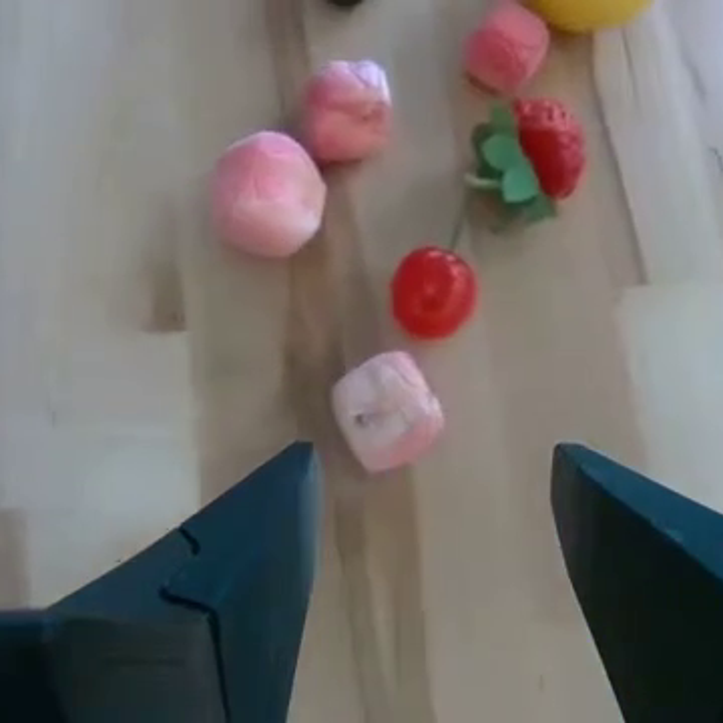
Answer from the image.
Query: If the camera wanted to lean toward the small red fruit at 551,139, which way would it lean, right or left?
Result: Right
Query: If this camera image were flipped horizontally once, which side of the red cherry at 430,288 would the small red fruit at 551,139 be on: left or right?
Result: Left
